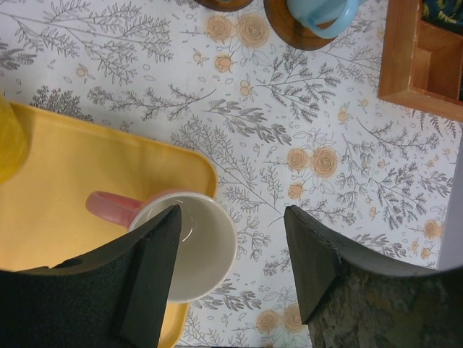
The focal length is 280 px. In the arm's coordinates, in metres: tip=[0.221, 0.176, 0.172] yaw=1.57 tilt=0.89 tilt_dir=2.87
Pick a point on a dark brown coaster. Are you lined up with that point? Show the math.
Dark brown coaster: pixel (293, 32)
Going straight down, the gripper lands at: (208, 201)
Gap right in the image ≈ 0.125 m
Gap up in the image ≈ 0.183 m
Image right, in the arm's axes = (cos(yaw), sin(yaw)) = (cos(1.57), sin(1.57)) = (0.001, 1.000)
Image up, in the arm's axes = (-sin(yaw), cos(yaw)) = (-1.000, 0.001)
Move = gap right · image right + gap up · image up = 0.125 · (0.001, 1.000) + 0.183 · (-1.000, 0.001) = (-0.183, 0.125) m
New position = tip + move = (0.221, 0.176) + (-0.183, 0.125) = (0.038, 0.301) m
Distance to move = √((-0.183)² + 0.125²) = 0.222 m
Lined up (within 0.02 m)? 0.222 ≥ 0.02, so no
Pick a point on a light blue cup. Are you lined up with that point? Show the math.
Light blue cup: pixel (311, 14)
Going straight down, the gripper lands at: (208, 201)
Gap right in the image ≈ 0.130 m
Gap up in the image ≈ 0.190 m
Image right, in the arm's axes = (cos(yaw), sin(yaw)) = (cos(1.57), sin(1.57)) = (0.001, 1.000)
Image up, in the arm's axes = (-sin(yaw), cos(yaw)) = (-1.000, 0.001)
Move = gap right · image right + gap up · image up = 0.130 · (0.001, 1.000) + 0.190 · (-1.000, 0.001) = (-0.190, 0.130) m
New position = tip + move = (0.221, 0.176) + (-0.190, 0.130) = (0.031, 0.306) m
Distance to move = √((-0.190)² + 0.130²) = 0.230 m
Lined up (within 0.02 m)? 0.230 ≥ 0.02, so no
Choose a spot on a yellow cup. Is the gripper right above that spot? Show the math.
Yellow cup: pixel (13, 141)
Going straight down, the gripper lands at: (208, 201)
Gap right in the image ≈ -0.147 m
Gap up in the image ≈ 0.047 m
Image right, in the arm's axes = (cos(yaw), sin(yaw)) = (cos(1.57), sin(1.57)) = (0.001, 1.000)
Image up, in the arm's axes = (-sin(yaw), cos(yaw)) = (-1.000, 0.001)
Move = gap right · image right + gap up · image up = -0.147 · (0.001, 1.000) + 0.047 · (-1.000, 0.001) = (-0.047, -0.147) m
New position = tip + move = (0.221, 0.176) + (-0.047, -0.147) = (0.174, 0.029) m
Distance to move = √((-0.047)² + (-0.147)²) = 0.154 m
Lined up (within 0.02 m)? 0.154 ≥ 0.02, so no
